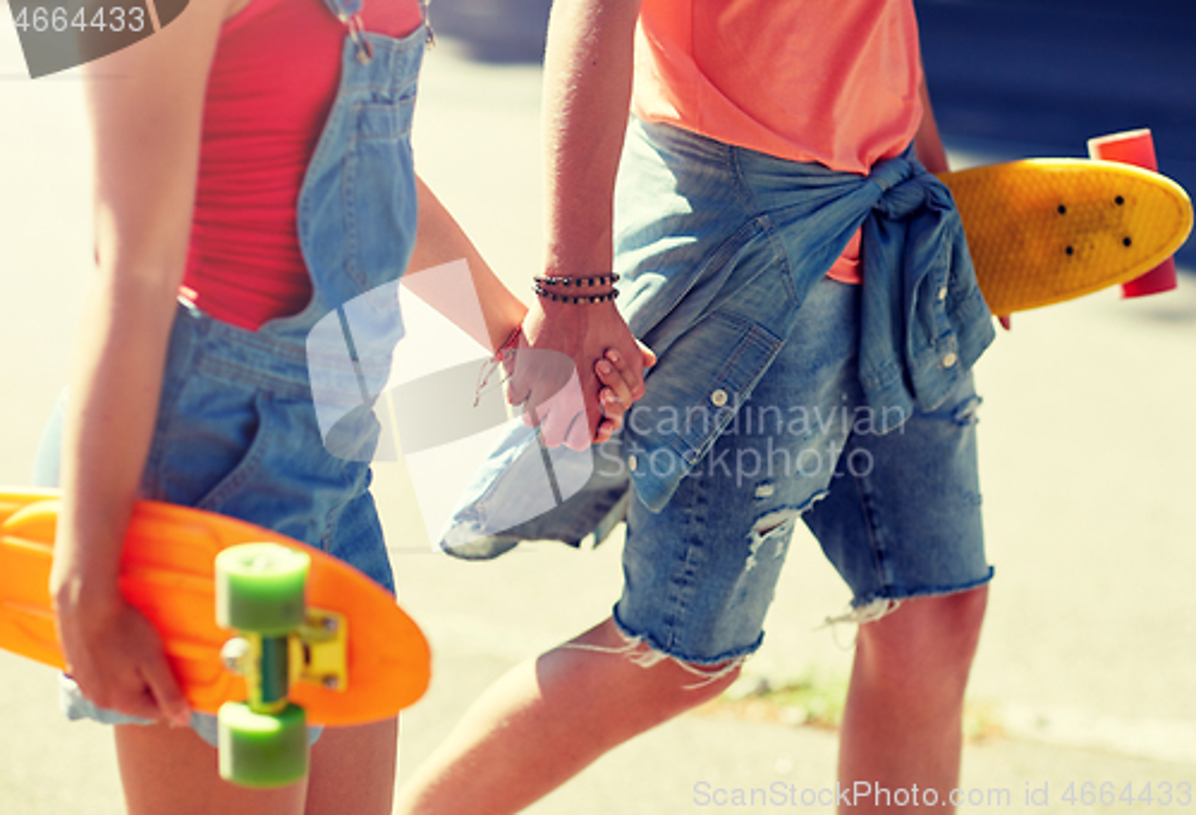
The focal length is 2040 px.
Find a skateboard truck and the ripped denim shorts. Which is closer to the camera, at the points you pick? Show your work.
Skateboard truck: pixel (271, 660), depth ≈ 151.2 cm
Ripped denim shorts: pixel (816, 483), depth ≈ 207.5 cm
Comparison: 151.2 < 207.5
Answer: skateboard truck
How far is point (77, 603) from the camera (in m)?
1.502
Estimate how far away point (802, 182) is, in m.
1.989
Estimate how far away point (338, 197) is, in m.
1.625
